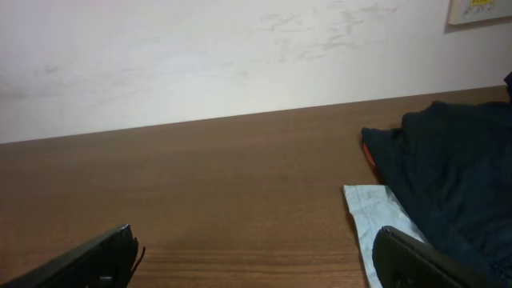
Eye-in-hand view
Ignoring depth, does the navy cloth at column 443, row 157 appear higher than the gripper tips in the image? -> yes
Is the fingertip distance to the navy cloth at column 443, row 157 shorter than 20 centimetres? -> no
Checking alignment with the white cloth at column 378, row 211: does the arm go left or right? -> right
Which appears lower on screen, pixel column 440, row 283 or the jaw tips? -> pixel column 440, row 283
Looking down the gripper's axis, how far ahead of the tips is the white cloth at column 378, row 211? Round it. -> 7 inches
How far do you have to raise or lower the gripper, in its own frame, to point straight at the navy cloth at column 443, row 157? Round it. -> 3 inches down
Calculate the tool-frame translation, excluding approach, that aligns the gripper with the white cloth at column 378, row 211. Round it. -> 6 inches right, 5 inches down
